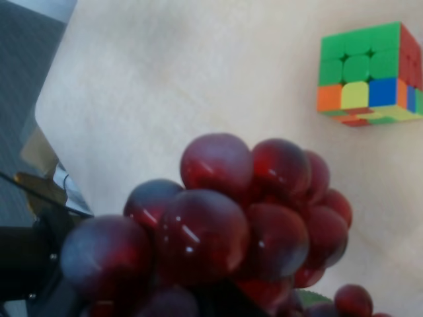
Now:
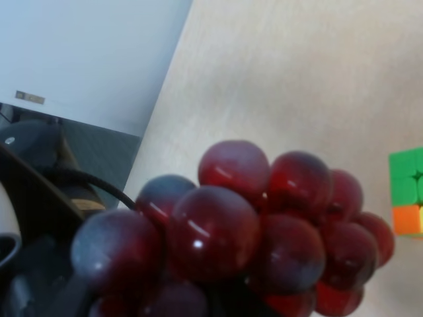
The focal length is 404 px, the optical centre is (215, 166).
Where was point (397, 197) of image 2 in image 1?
[324, 77]
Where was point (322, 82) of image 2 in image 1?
out of view
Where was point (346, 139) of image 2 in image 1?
[283, 30]
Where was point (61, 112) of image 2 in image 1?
out of view
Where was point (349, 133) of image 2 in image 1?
[286, 24]
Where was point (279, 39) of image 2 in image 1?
out of view
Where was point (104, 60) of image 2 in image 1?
out of view
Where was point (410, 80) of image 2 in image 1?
out of view
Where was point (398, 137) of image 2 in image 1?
[331, 29]
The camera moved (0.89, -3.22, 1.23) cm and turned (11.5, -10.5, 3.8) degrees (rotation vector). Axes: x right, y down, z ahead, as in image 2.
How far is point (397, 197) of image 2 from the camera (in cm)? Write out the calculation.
In image 1: (324, 77)
Lens distortion: small
With the camera's turn undone = (324, 77) rotated by (-11.5, 10.5, -3.8) degrees = (401, 147)
Disparity in y = 147 - 197 = -50 px
Pixels from centre = 147 - 166 = -19 px
Depth = (focal length × move down - pixels from centre × move ahead) / disparity = (404 × (-3.22) - (-19) × 1.23) / (-50) = (-1300.88 - (-23.37)) / (-50) = -1277.51 / (-50) = 25.6 cm
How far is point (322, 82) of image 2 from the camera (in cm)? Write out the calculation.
In image 1: out of view, so can't triangulate
Depth by eye ≈ 41.6 cm
